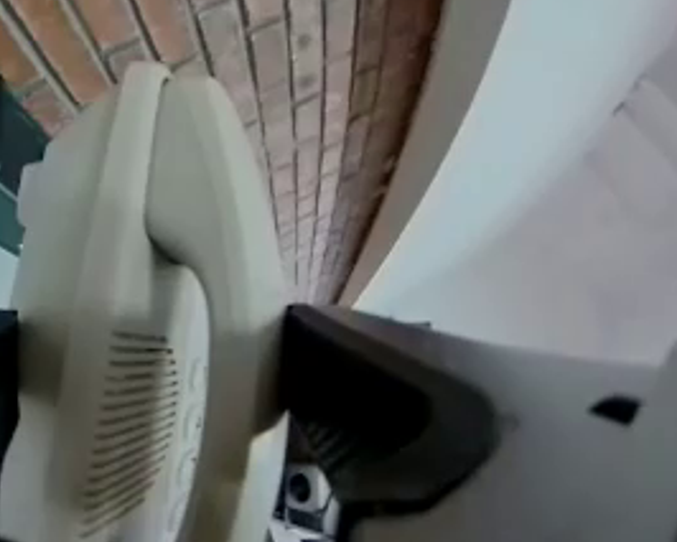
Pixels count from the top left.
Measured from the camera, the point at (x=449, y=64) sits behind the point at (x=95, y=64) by 296 millimetres.
